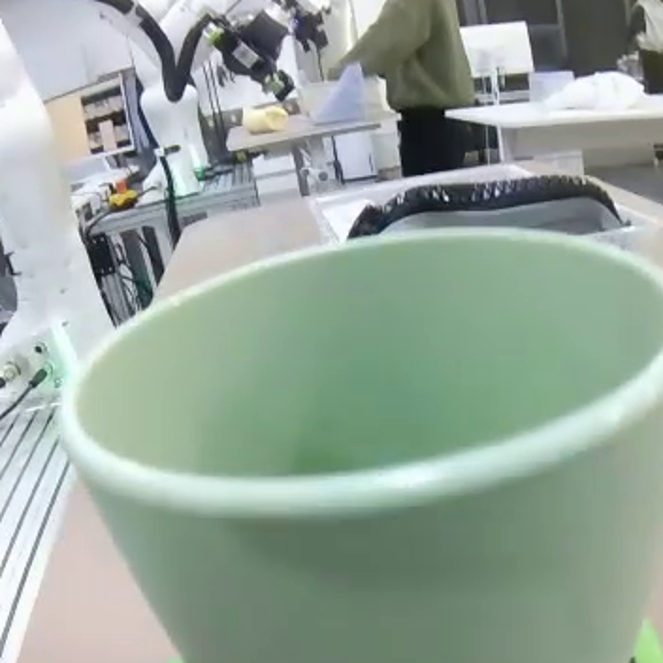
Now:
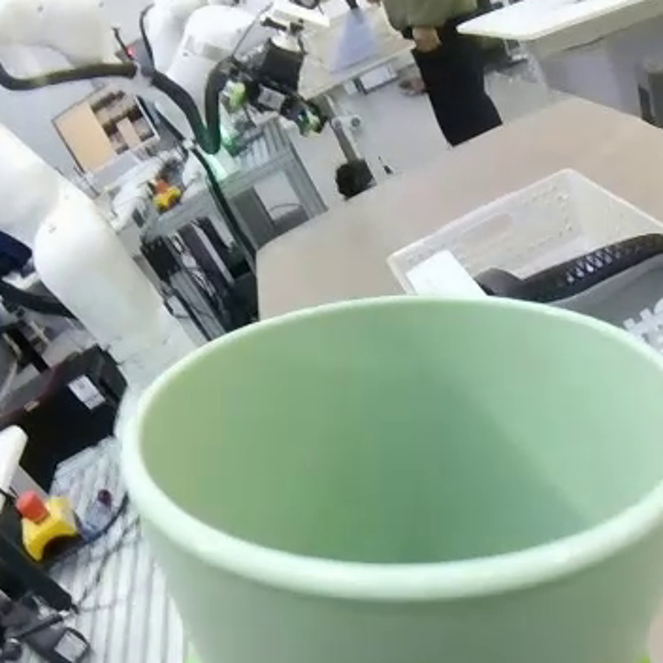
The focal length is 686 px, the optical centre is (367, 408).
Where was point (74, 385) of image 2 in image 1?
out of view
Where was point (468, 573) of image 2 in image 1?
on the gripper
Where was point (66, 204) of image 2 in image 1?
[24, 94]
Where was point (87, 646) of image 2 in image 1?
out of view
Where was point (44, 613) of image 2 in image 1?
out of view
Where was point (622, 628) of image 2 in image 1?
on the gripper
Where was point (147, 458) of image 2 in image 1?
on the gripper
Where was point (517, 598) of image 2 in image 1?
on the gripper
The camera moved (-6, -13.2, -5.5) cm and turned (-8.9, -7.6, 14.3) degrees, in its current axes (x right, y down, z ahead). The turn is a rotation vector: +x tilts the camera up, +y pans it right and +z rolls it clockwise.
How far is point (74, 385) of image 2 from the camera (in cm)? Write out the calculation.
In image 1: out of view, so can't triangulate
Estimated depth ≈ 195.1 cm
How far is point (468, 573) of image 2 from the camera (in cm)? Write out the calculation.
In image 1: it moves with the camera, so can't triangulate
Estimated depth ≈ 6.2 cm
